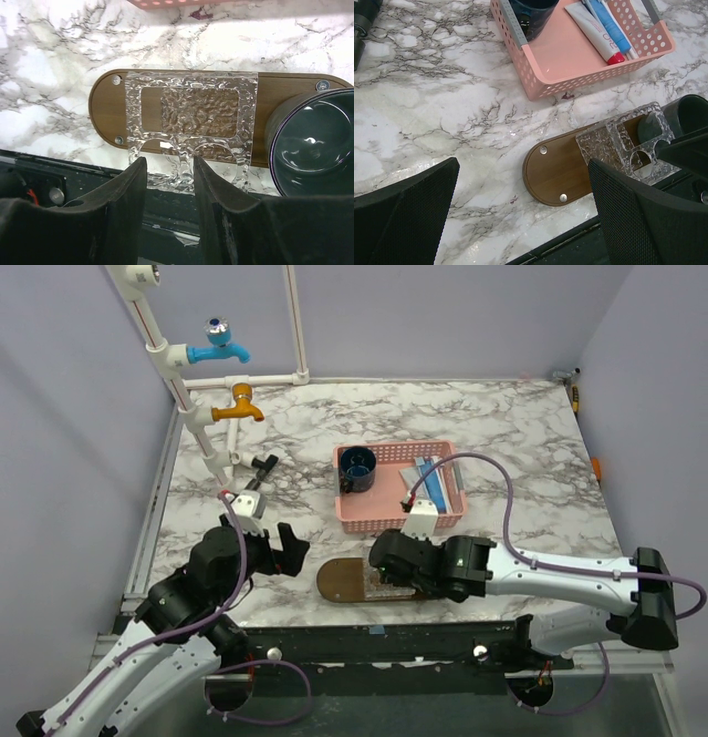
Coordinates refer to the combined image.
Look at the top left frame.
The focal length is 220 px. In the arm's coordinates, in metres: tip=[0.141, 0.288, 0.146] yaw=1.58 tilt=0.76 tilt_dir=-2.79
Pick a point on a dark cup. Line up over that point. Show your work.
Dark cup: at (312, 143)
Where the gripper would land: (181, 153)
Gap right in the picture ≈ 0.111 m
Gap up in the picture ≈ -0.003 m
Picture right, in the arm's axes = (cos(yaw), sin(yaw)) = (cos(1.58), sin(1.58)) = (-0.009, 1.000)
Picture up, in the arm's axes = (-sin(yaw), cos(yaw)) = (-1.000, -0.009)
Move = gap right · picture right + gap up · picture up = 0.111 · (-0.009, 1.000) + (-0.003) · (-1.000, -0.009) = (0.002, 0.111) m
Target = tip + move = (0.141, 0.288) + (0.002, 0.111) = (0.143, 0.399) m
Distance to move = √(0.002² + 0.111²) = 0.111 m
Lined up before the move (within 0.02 m)? 0.111 ≥ 0.02, so no
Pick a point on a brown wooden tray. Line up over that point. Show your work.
Brown wooden tray: at (105, 105)
Where the gripper would land: (181, 153)
Gap right in the picture ≈ -0.125 m
Gap up in the picture ≈ 0.037 m
Picture right, in the arm's axes = (cos(yaw), sin(yaw)) = (cos(1.58), sin(1.58)) = (-0.009, 1.000)
Picture up, in the arm's axes = (-sin(yaw), cos(yaw)) = (-1.000, -0.009)
Move = gap right · picture right + gap up · picture up = -0.125 · (-0.009, 1.000) + 0.037 · (-1.000, -0.009) = (-0.036, -0.125) m
Target = tip + move = (0.141, 0.288) + (-0.036, -0.125) = (0.105, 0.163) m
Distance to move = √((-0.036)² + (-0.125)²) = 0.130 m
Lined up before the move (within 0.02 m)? 0.130 ≥ 0.02, so no
